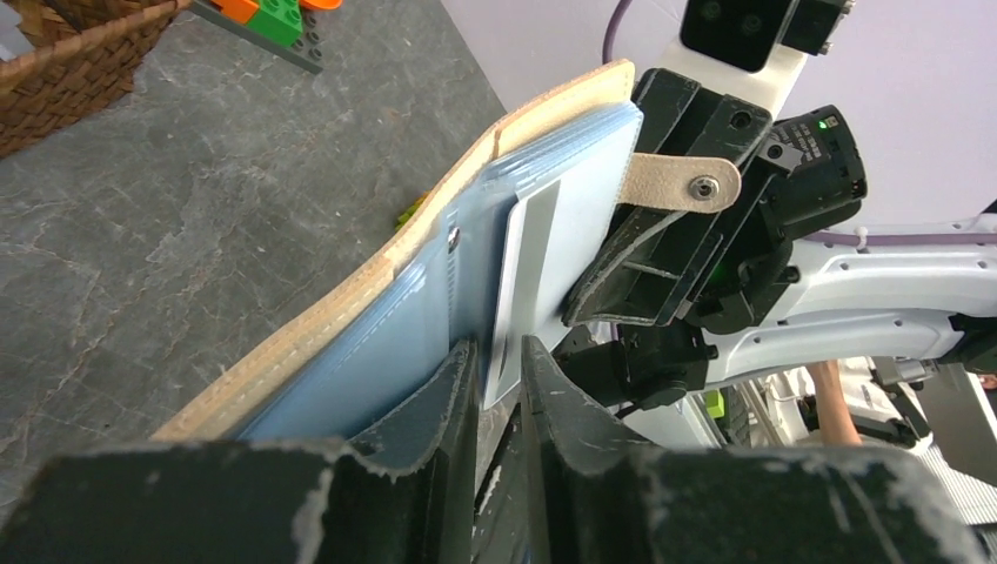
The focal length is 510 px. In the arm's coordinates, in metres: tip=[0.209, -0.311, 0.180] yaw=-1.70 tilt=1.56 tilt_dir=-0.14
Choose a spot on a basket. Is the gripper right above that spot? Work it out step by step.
Basket: at (67, 79)
Going straight down, the gripper lands at: (215, 469)
Error right in the picture ≈ -0.124 m
Error up in the picture ≈ 0.099 m
Picture right, in the arm's axes = (cos(yaw), sin(yaw)) = (cos(-1.70), sin(-1.70)) = (-0.129, -0.992)
Picture up, in the arm's axes = (-sin(yaw), cos(yaw)) = (0.992, -0.129)
Move = error right × picture right + error up × picture up = -0.124 × (-0.129, -0.992) + 0.099 × (0.992, -0.129) = (0.114, 0.110) m
Goal = tip + move = (0.209, -0.311) + (0.114, 0.110) = (0.323, -0.201) m
Distance to move = √(0.114² + 0.110²) = 0.158 m
Lined up (within 0.02 m)? 0.158 ≥ 0.02, so no
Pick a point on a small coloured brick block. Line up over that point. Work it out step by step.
Small coloured brick block: at (275, 22)
Going straight down, the gripper lands at: (215, 469)
Error right in the picture ≈ -0.074 m, after correcting for the viewing angle (in raw pixels, the point is right of the landing spot)
Error up in the picture ≈ 0.271 m
Picture right, in the arm's axes = (cos(yaw), sin(yaw)) = (cos(-1.70), sin(-1.70)) = (-0.129, -0.992)
Picture up, in the arm's axes = (-sin(yaw), cos(yaw)) = (0.992, -0.129)
Move = error right × picture right + error up × picture up = -0.074 × (-0.129, -0.992) + 0.271 × (0.992, -0.129) = (0.278, 0.038) m
Goal = tip + move = (0.209, -0.311) + (0.278, 0.038) = (0.487, -0.273) m
Distance to move = √(0.278² + 0.038²) = 0.281 m
Lined up before the move (within 0.02 m)? 0.281 ≥ 0.02, so no
